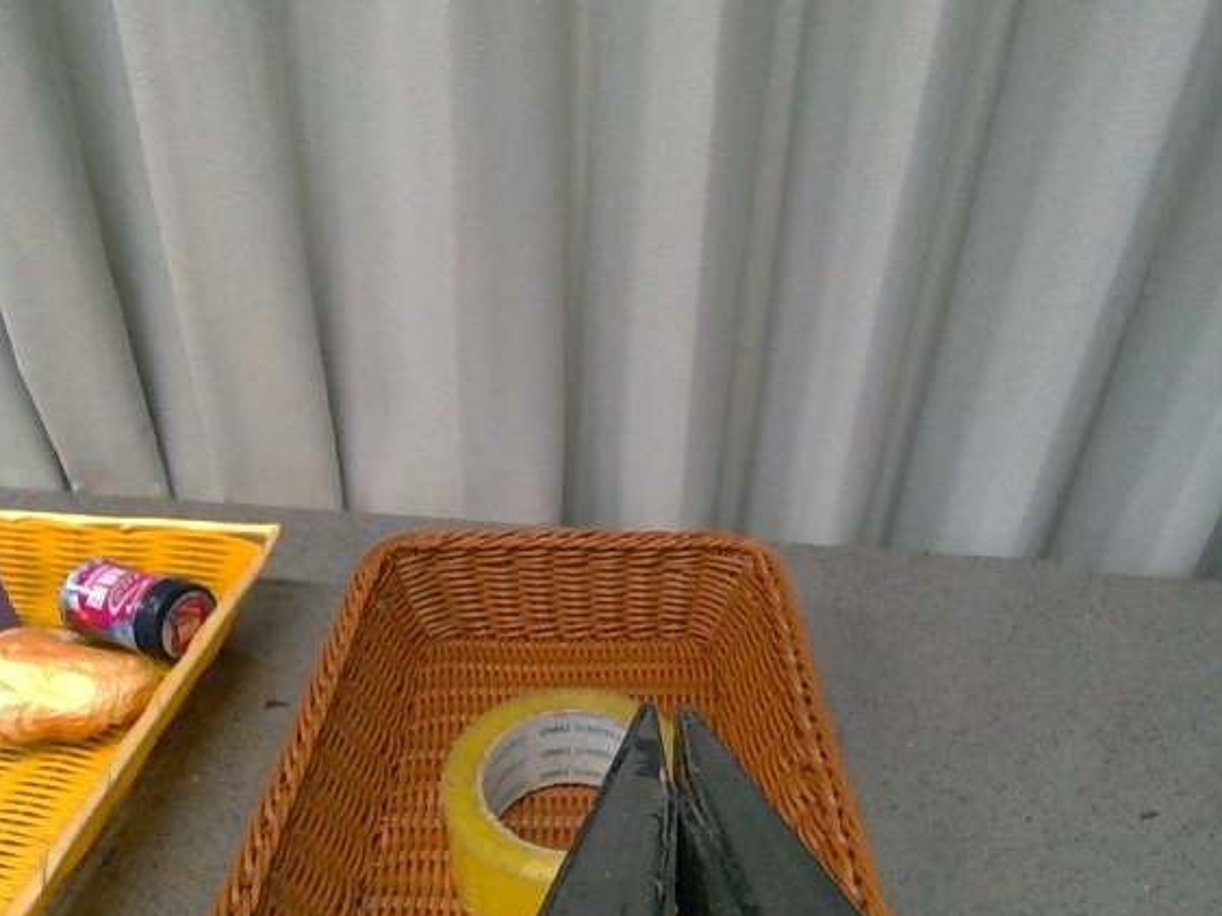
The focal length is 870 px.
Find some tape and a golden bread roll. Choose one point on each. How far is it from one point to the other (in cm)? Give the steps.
Tape: pixel (558, 736), depth ≈ 41.3 cm
Golden bread roll: pixel (29, 684), depth ≈ 43.1 cm
Offset across the image ≈ 26.7 cm
Depth offset = 43.1 - 41.3 = 1.8 cm
Total distance = √(offset across the image² + depth offset²) = √(26.7² + 1.8²) = 26.8 cm
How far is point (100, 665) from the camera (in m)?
0.453
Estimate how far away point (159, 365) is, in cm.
64.4
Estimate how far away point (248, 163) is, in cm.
53.1
